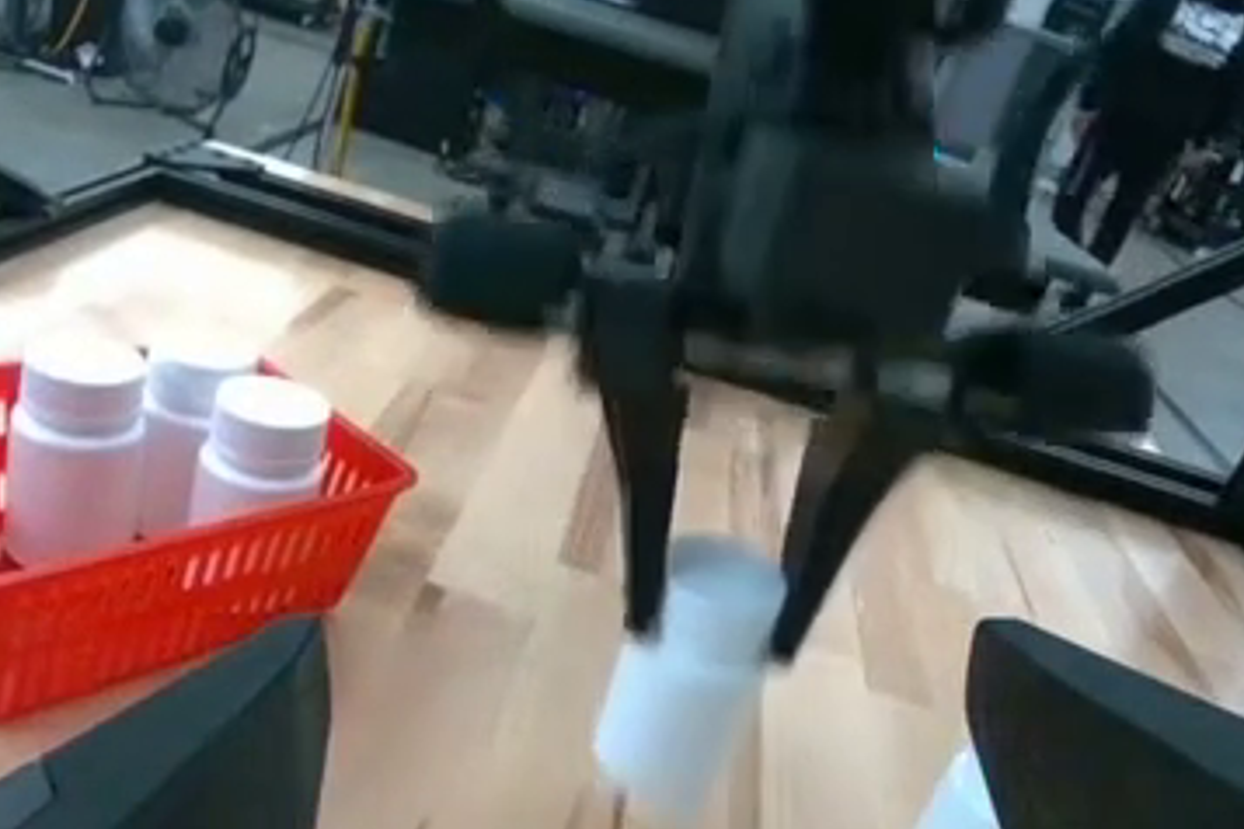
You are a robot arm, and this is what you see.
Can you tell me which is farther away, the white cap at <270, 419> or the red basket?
the white cap
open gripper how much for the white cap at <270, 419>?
~3.4 cm
